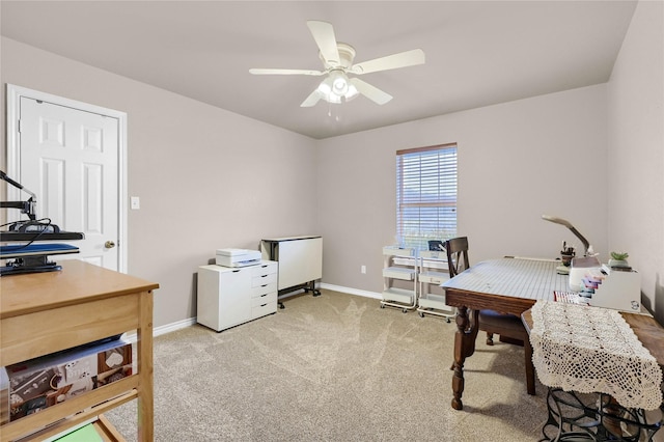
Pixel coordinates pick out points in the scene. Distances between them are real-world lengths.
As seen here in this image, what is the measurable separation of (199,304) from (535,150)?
3.91 meters

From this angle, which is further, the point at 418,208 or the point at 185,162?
the point at 418,208

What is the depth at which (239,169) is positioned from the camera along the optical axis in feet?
12.0

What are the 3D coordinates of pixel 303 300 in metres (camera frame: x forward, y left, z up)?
(4.06, 0.39, -1.10)

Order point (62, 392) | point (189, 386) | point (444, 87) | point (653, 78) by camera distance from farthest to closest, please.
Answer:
point (444, 87)
point (189, 386)
point (653, 78)
point (62, 392)

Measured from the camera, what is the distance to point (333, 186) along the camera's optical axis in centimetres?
466

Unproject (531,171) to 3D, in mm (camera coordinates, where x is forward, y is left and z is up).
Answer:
(3129, -2124, 524)

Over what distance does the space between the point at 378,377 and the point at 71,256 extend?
2613 millimetres

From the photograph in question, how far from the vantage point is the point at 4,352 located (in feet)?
2.44

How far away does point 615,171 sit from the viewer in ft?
8.09

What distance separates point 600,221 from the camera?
2.84 meters

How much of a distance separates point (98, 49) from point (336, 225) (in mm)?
3328

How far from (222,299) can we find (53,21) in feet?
8.00

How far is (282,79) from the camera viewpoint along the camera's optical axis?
8.75ft

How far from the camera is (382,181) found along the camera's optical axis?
416cm

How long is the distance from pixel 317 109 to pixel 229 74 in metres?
1.11

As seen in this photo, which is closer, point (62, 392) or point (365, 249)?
point (62, 392)

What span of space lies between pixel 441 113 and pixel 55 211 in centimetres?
393

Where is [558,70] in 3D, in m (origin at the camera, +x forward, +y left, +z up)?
(2.53, -1.95, 1.30)

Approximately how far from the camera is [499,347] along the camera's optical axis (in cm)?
260

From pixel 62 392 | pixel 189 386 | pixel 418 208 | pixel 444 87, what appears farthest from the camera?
pixel 418 208

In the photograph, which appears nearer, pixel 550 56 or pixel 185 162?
pixel 550 56

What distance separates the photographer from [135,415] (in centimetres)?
175
